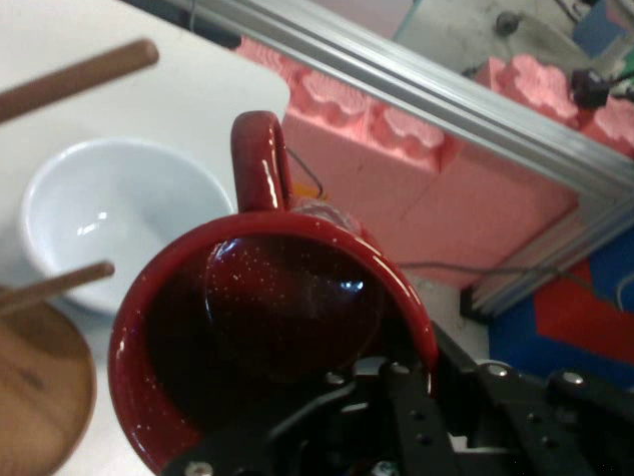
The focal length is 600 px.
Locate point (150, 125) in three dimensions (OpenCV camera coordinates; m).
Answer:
(-0.151, -0.102, 0.553)

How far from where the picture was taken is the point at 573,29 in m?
2.315

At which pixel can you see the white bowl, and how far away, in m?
[107,219], 0.473 m

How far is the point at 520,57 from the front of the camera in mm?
996

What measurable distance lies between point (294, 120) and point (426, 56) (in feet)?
3.275

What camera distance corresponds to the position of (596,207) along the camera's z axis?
1.018 m

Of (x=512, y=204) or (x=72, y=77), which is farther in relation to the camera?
(x=512, y=204)

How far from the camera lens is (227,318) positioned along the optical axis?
8.17 inches

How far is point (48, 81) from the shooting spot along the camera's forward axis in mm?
186

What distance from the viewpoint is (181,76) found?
23.60 inches

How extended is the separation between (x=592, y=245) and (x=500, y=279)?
213 mm

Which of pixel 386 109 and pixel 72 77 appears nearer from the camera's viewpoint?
pixel 72 77

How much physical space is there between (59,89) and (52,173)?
0.250 meters

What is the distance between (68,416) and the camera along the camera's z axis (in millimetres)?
390

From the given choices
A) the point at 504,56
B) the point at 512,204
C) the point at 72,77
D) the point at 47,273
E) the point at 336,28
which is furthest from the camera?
the point at 504,56

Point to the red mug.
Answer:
(267,340)

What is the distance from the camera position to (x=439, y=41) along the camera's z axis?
6.295ft

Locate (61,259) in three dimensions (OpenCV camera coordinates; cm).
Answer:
(-17.7, 1.5, 42.3)

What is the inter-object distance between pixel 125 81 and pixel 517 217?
778 mm
